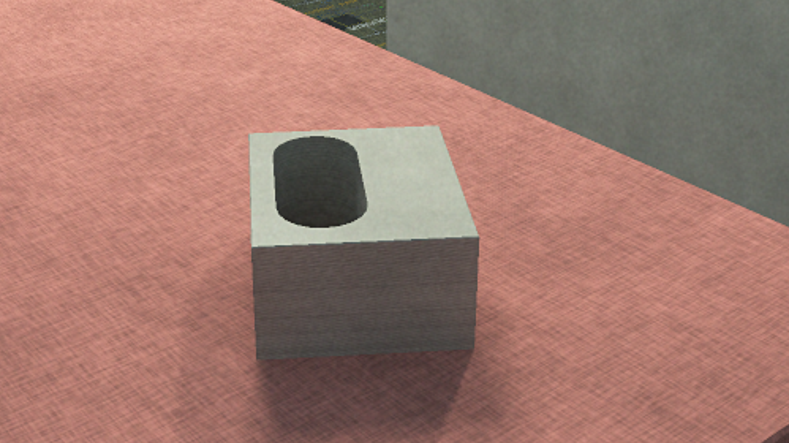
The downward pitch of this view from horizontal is 30°.
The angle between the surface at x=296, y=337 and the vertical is 0°.
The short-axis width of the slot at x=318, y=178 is 4 cm.
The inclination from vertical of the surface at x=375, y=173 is 90°.
